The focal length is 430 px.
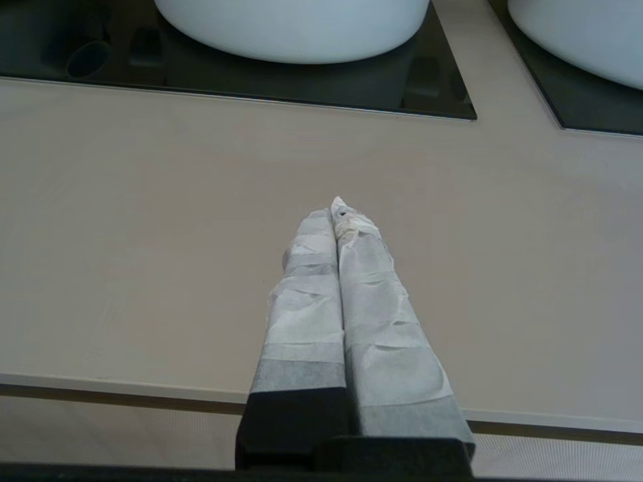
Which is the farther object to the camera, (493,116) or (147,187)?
(493,116)

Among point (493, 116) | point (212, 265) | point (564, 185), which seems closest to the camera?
point (212, 265)

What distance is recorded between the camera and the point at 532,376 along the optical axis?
0.25 m

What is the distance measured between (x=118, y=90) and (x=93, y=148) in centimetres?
8.0

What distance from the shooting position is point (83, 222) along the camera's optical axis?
0.929 ft

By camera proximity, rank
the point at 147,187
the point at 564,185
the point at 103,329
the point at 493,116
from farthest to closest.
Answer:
1. the point at 493,116
2. the point at 564,185
3. the point at 147,187
4. the point at 103,329

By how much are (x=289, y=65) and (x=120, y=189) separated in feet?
0.71

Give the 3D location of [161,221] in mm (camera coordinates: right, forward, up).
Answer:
(-110, 291, 13)

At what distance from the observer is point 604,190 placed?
35.4cm

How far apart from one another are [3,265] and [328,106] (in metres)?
0.28

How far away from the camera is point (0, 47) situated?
1.323 feet

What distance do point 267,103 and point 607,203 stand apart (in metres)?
0.29

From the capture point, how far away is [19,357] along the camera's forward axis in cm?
22.2

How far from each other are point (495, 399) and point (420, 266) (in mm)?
91

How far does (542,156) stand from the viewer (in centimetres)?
37.4

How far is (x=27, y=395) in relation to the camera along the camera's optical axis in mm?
214

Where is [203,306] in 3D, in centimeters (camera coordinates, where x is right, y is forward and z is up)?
(-7.0, 25.3, -3.9)

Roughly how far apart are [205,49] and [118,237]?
24.7cm

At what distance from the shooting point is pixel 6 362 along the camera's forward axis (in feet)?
0.72

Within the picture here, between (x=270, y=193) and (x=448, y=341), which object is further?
(x=270, y=193)

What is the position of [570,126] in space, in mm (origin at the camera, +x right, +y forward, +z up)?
(227, 404, 105)

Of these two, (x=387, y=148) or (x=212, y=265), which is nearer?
(x=212, y=265)

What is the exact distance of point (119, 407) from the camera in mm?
217
